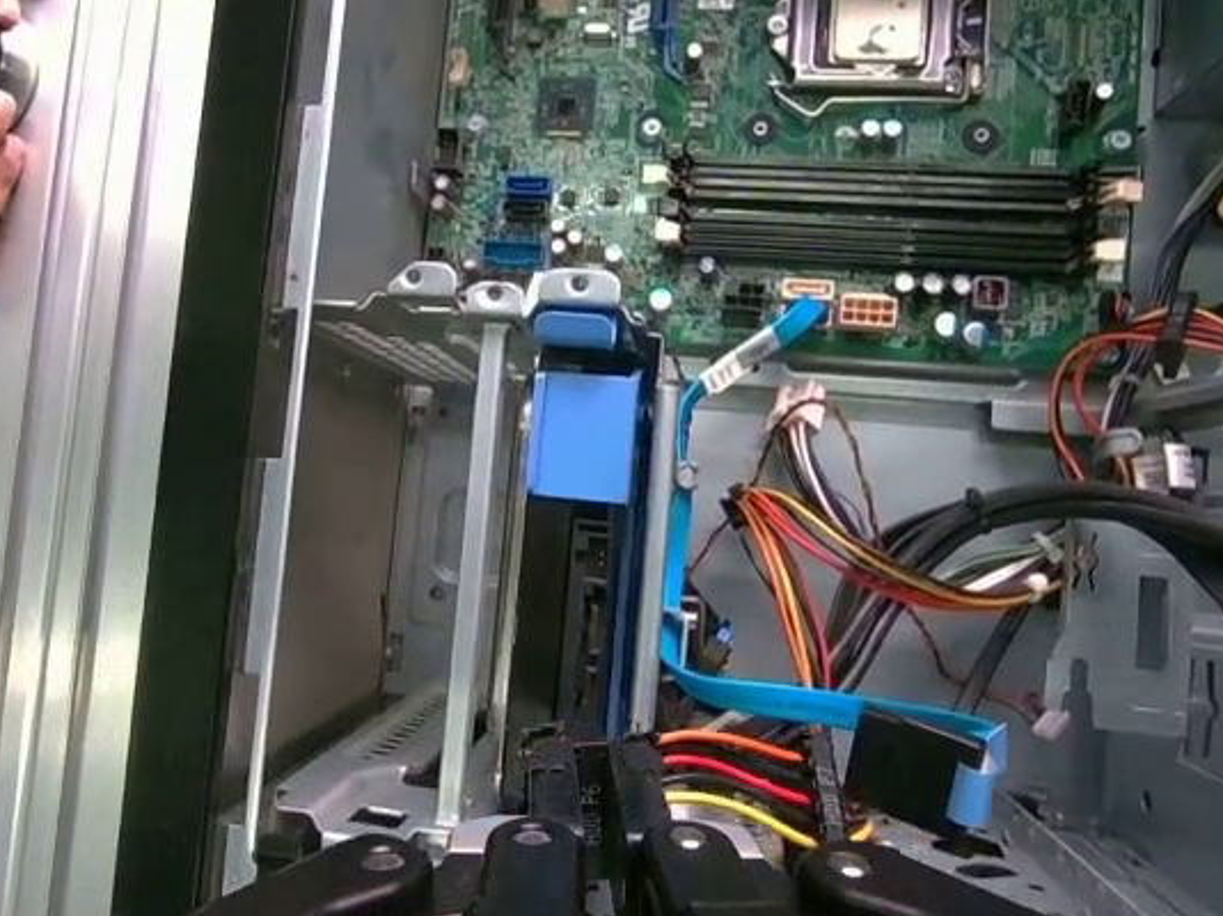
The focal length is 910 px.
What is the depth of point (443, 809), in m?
0.19
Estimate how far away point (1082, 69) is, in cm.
31.3
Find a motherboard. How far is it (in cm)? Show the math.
Position in the image: (740, 90)
Opposite edges: (440, 121), (1137, 121)
Size in pixels = 1137 − 440 = 697 px
Actual size ≈ 24.7 cm
Distance from the camera = focal length × actual size ÷ size in pixels = 910 × 24.7 ÷ 697 = 32.2 cm
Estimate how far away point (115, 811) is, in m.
0.37
